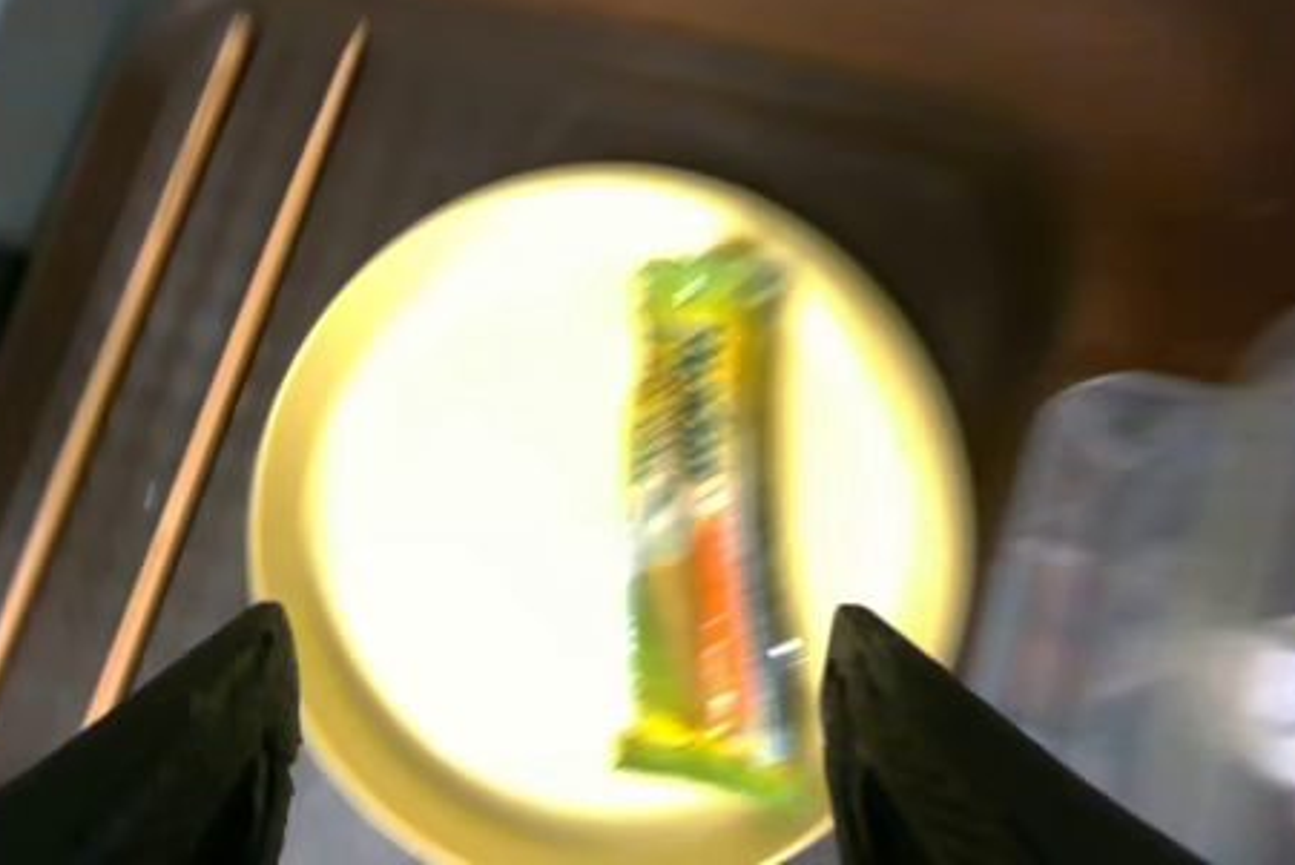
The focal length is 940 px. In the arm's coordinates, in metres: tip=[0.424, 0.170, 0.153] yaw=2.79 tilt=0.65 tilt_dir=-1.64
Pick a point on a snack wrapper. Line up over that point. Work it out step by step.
Snack wrapper: pixel (713, 734)
Going straight down, the gripper lands at: (671, 589)
Error right in the picture ≈ 0.010 m
Error up in the picture ≈ -0.035 m
Picture right, in the arm's axes = (cos(yaw), sin(yaw)) = (cos(2.79), sin(2.79)) = (-0.939, 0.344)
Picture up, in the arm's axes = (-sin(yaw), cos(yaw)) = (-0.344, -0.939)
Move = error right * picture right + error up * picture up = 0.010 * (-0.939, 0.344) + (-0.035) * (-0.344, -0.939) = (0.003, 0.036) m
New position = tip + move = (0.424, 0.170) + (0.003, 0.036) = (0.427, 0.206) m
Distance to move = sqrt(0.003^2 + 0.036^2) = 0.036 m
Lined up already (within 0.02 m)? 0.036 >= 0.02, so no
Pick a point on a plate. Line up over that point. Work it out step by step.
Plate: pixel (437, 530)
Going straight down, the gripper lands at: (671, 589)
Error right in the picture ≈ -0.067 m
Error up in the picture ≈ 0.015 m
Picture right, in the arm's axes = (cos(yaw), sin(yaw)) = (cos(2.79), sin(2.79)) = (-0.939, 0.344)
Picture up, in the arm's axes = (-sin(yaw), cos(yaw)) = (-0.344, -0.939)
Move = error right * picture right + error up * picture up = -0.067 * (-0.939, 0.344) + 0.015 * (-0.344, -0.939) = (0.058, -0.037) m
New position = tip + move = (0.424, 0.170) + (0.058, -0.037) = (0.482, 0.133) m
Distance to move = sqrt(0.058^2 + (-0.037)^2) = 0.069 m
Lined up already (within 0.02 m)? 0.069 >= 0.02, so no
